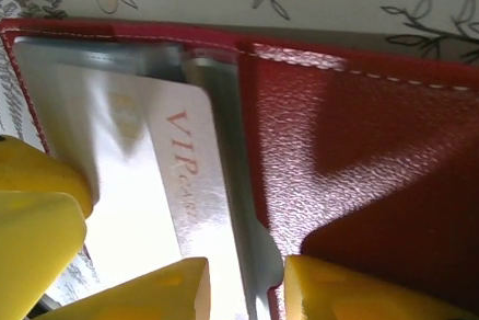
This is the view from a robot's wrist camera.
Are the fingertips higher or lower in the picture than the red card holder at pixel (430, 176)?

lower

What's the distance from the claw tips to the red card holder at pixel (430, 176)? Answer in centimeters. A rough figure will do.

5 cm

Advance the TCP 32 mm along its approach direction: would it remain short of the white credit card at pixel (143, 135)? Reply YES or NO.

NO

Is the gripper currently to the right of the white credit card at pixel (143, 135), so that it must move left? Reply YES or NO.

YES

